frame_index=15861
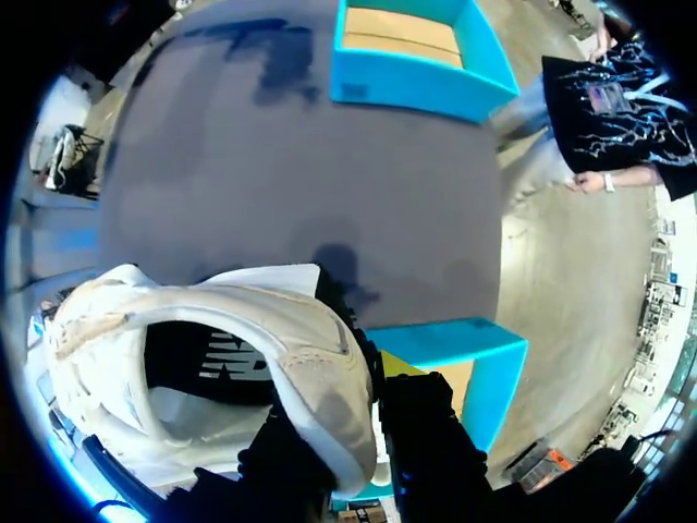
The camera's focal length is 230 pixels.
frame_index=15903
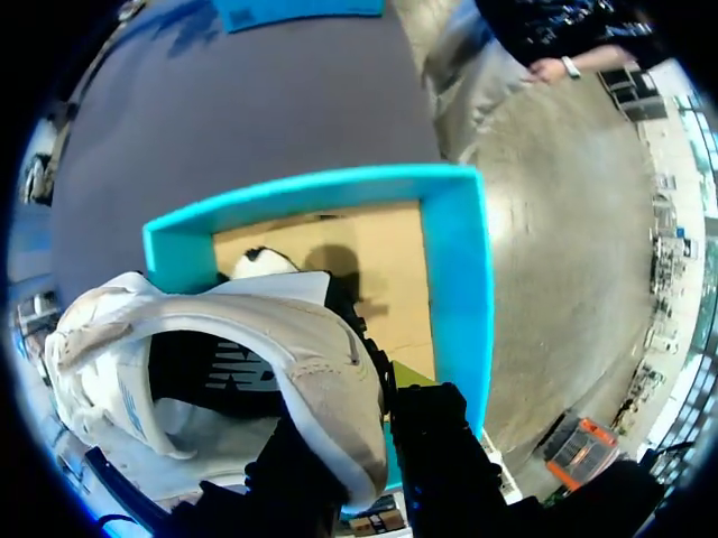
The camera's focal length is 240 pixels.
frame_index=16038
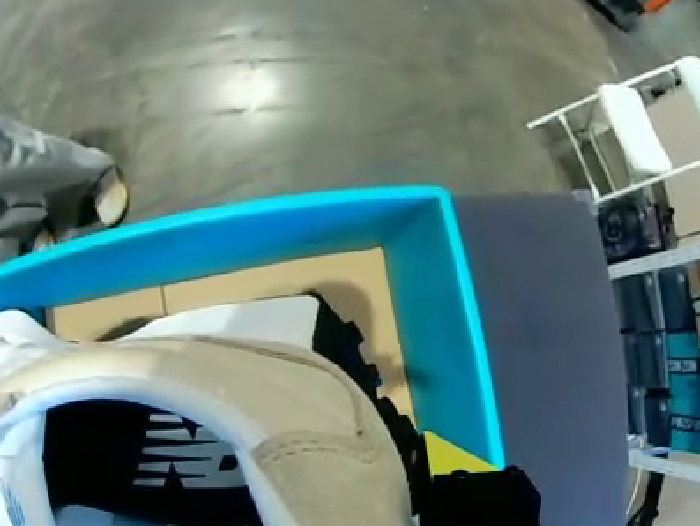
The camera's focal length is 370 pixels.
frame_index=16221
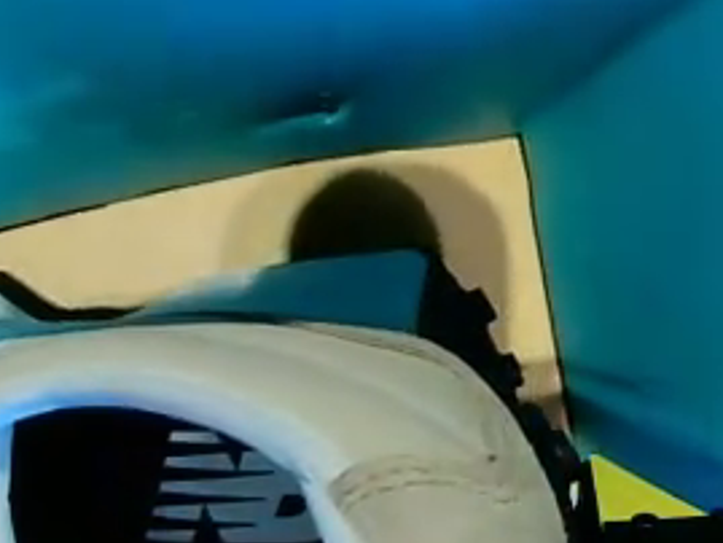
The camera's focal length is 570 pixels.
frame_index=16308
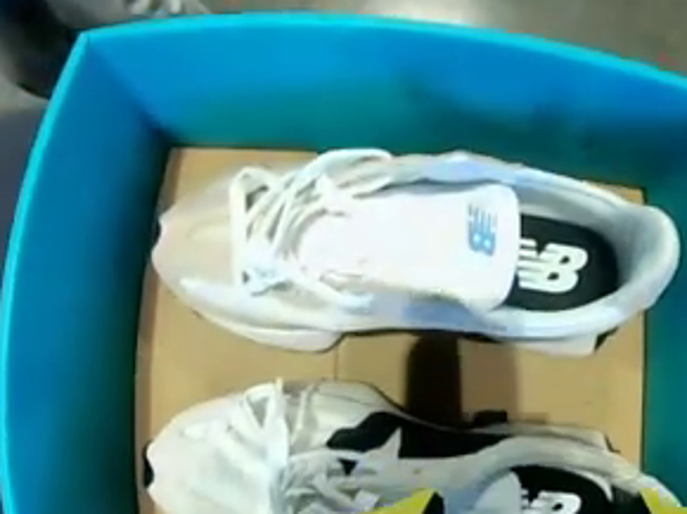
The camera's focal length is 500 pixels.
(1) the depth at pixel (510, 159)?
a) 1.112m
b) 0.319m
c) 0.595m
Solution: b) 0.319m
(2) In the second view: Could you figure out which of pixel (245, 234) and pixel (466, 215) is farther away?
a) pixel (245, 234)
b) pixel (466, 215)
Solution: a) pixel (245, 234)
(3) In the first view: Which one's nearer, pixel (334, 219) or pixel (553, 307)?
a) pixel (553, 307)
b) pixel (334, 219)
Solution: b) pixel (334, 219)
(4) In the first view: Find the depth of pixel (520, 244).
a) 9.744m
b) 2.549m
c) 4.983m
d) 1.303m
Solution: d) 1.303m
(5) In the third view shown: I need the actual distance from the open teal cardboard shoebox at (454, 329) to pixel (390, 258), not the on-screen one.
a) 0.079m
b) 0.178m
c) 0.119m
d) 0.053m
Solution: c) 0.119m
